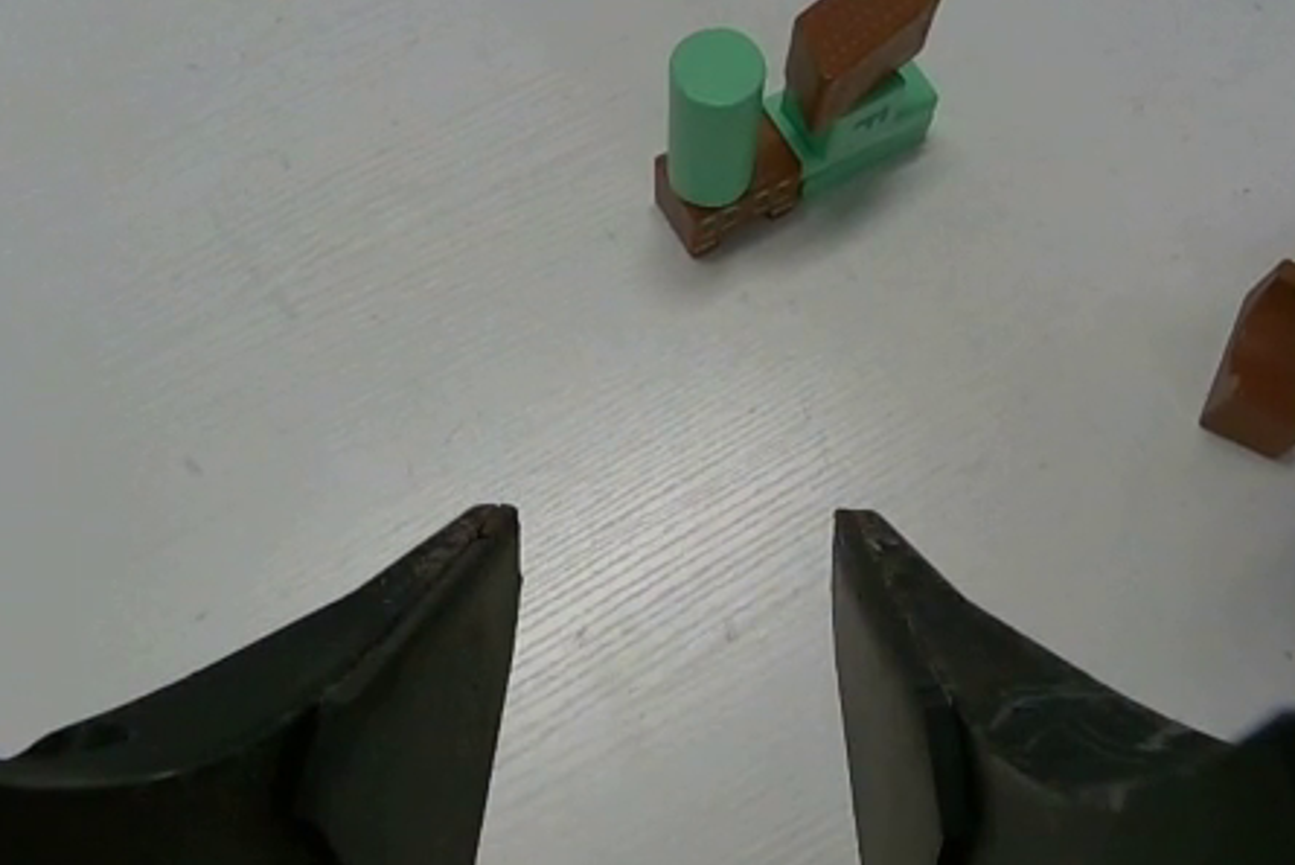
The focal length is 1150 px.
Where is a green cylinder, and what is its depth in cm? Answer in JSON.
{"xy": [717, 65], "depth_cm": 34.6}
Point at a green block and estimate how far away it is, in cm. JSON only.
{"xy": [891, 117], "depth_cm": 40.1}
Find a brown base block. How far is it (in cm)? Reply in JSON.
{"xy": [775, 187], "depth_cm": 40.6}
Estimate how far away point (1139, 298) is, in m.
0.424
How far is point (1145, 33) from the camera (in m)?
0.467
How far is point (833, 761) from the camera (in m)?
0.362
